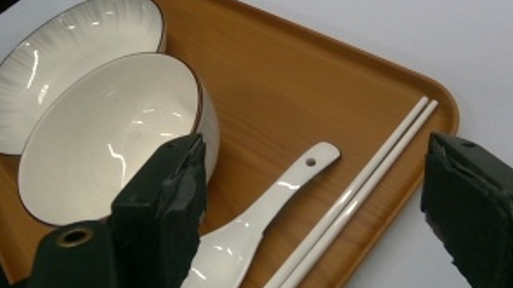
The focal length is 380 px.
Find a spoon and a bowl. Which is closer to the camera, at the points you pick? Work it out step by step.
Spoon: at (229, 245), depth ≈ 20.7 cm
Bowl: at (137, 104), depth ≈ 24.2 cm
Comparison: 20.7 < 24.2
Answer: spoon
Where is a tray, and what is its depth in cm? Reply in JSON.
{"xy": [304, 91], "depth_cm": 26.8}
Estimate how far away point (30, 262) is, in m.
0.256
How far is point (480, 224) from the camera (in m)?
0.075
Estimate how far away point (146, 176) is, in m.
0.078
